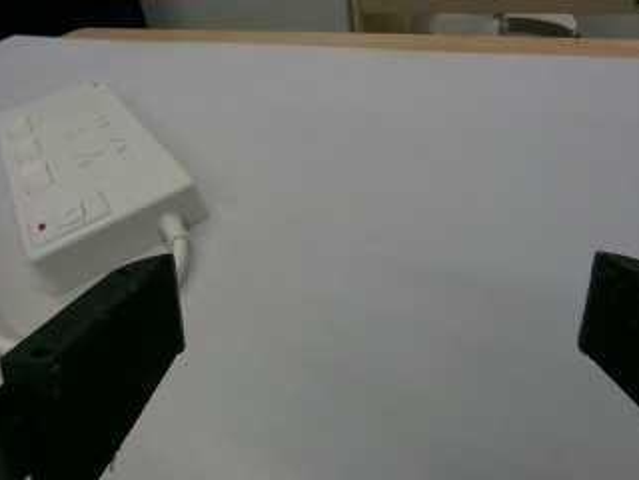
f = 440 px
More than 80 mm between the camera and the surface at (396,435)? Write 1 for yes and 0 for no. 1
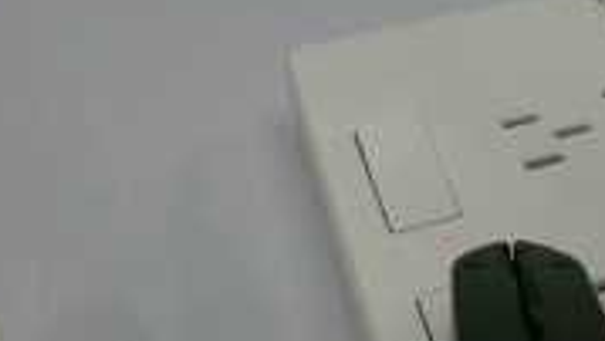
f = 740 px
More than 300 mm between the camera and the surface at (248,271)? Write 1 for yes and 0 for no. 0
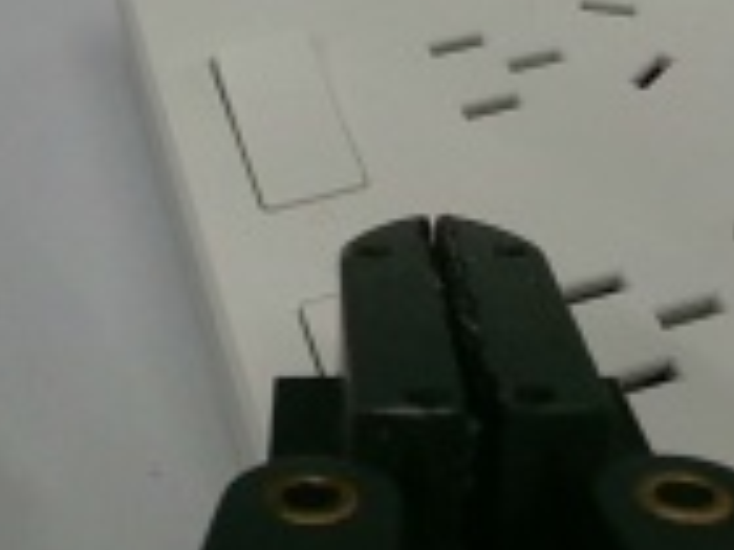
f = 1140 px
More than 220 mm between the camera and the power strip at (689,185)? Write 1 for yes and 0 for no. 0
